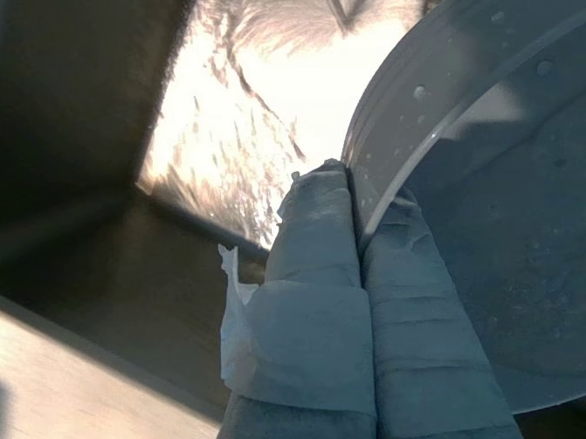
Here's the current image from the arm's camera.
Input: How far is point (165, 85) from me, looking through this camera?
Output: Roughly 48.7 cm.
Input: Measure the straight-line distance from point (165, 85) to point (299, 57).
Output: Just about 11.8 cm.
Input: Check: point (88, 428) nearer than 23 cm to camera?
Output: Nope
